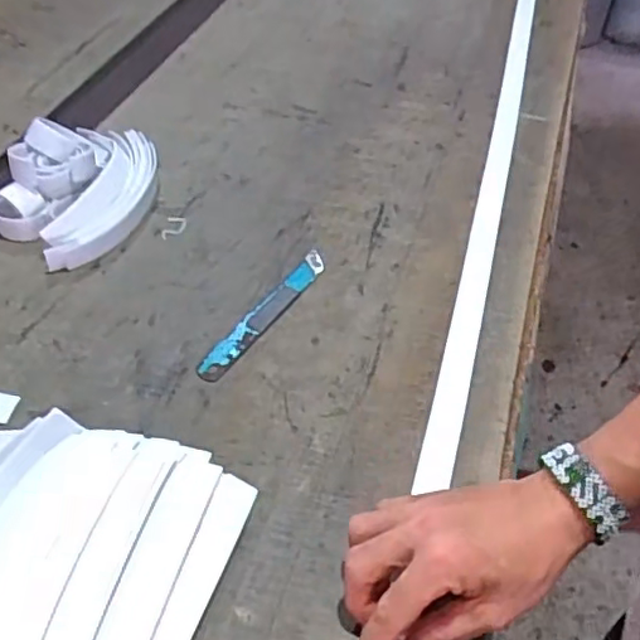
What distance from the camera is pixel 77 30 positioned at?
1.02 meters

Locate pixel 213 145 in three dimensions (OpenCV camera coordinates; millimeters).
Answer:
(-118, -197, 806)

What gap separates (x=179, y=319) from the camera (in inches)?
24.72

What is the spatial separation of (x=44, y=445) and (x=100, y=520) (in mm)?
73

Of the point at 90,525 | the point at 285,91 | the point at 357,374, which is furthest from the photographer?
the point at 285,91

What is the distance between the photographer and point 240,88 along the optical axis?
0.88 m

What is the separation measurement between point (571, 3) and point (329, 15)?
363 millimetres

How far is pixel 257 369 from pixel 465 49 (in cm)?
58.1

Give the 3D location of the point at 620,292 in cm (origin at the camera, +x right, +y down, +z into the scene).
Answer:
(76.1, -6.8, 173.9)

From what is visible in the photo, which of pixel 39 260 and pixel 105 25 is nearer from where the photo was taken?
pixel 39 260

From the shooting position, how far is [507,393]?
563 mm

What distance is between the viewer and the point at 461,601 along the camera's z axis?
16.17 inches

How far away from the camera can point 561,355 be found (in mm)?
1610

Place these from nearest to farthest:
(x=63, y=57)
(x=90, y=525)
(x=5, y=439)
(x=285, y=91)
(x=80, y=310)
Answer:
(x=90, y=525), (x=5, y=439), (x=80, y=310), (x=285, y=91), (x=63, y=57)

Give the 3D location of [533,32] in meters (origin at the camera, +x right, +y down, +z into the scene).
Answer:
(0.294, -0.396, 0.942)

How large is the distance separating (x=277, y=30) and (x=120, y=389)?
25.08 inches

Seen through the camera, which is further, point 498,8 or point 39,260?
point 498,8

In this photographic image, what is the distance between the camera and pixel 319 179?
0.76 m

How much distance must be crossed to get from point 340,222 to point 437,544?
0.38 metres

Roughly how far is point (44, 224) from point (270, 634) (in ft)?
1.43

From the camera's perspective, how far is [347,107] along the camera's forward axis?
843 millimetres

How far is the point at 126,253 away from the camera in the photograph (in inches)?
26.89
